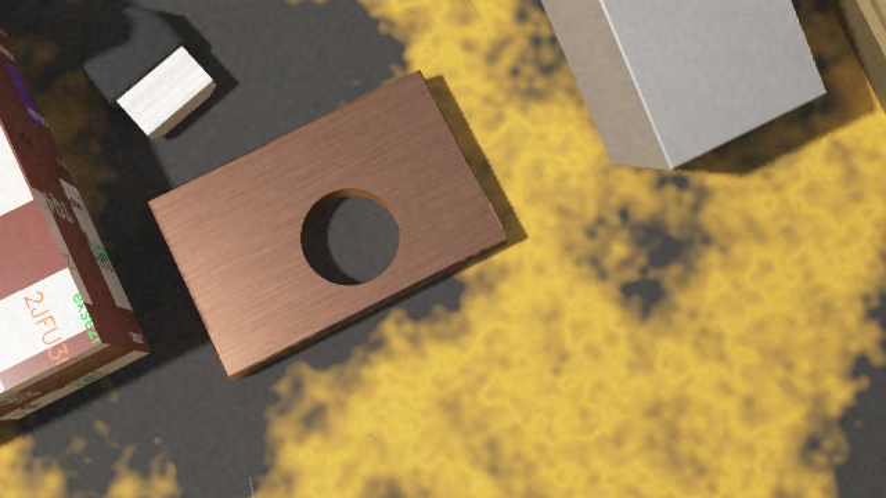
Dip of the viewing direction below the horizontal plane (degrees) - 80 deg
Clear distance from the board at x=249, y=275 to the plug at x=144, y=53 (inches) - 0.7 in
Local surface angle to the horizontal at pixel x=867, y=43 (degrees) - 90 deg
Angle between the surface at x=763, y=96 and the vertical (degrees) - 71 deg
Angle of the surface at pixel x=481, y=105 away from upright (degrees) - 90 deg
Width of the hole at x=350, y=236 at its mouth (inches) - 1.0 in
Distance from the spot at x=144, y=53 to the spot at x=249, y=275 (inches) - 2.7 in
